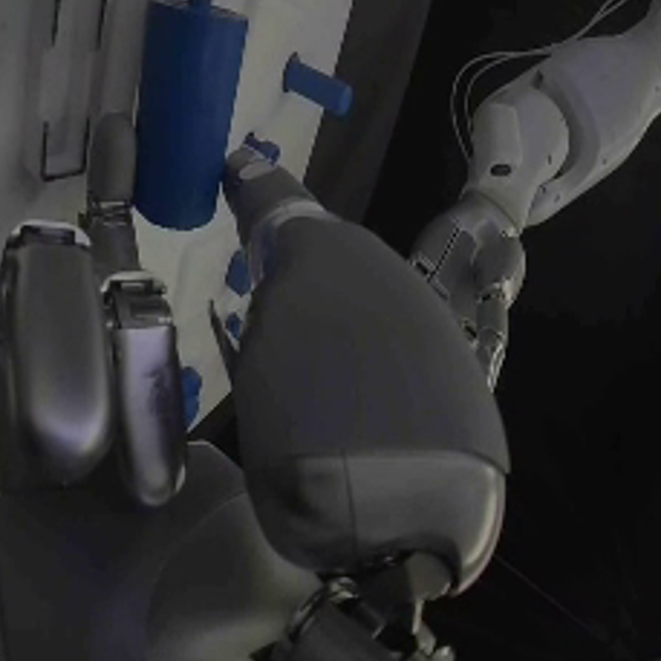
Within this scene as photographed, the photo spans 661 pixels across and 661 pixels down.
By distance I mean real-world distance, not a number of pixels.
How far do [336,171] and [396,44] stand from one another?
0.598 ft

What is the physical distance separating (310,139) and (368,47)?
12.9 cm

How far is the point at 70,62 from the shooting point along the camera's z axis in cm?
8.7

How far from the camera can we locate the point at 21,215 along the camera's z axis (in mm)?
104

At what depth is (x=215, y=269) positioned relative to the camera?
26.0 cm

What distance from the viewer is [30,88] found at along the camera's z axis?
0.280 ft

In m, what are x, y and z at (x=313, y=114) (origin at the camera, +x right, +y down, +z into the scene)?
(-0.008, -0.139, 0.298)

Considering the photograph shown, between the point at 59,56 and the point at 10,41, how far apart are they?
0.055ft

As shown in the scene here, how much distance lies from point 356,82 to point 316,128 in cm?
9.4

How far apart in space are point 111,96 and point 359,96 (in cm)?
34.4

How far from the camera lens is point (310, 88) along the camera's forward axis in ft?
0.711

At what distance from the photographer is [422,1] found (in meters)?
0.525

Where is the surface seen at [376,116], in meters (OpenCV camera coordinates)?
(0.073, -0.226, 0.506)

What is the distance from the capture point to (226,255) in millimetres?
265

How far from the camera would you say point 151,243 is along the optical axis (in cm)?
18.3

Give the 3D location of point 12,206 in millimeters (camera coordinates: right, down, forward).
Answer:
(-108, -31, 99)

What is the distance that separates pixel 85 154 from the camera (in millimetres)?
108

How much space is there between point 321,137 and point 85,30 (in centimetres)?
27.4
